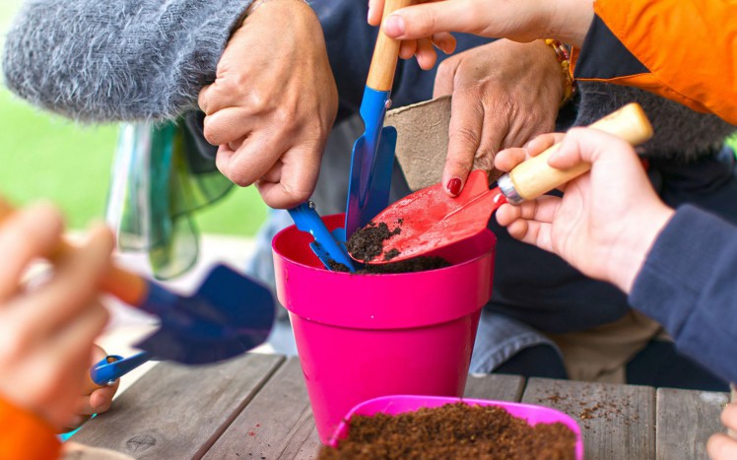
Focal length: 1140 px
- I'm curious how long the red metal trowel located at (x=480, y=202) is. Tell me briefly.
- 20.8 cm.
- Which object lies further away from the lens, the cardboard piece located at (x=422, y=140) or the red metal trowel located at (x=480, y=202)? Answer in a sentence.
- I think the cardboard piece.
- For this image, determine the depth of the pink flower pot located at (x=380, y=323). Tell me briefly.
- 71.0 cm from the camera.
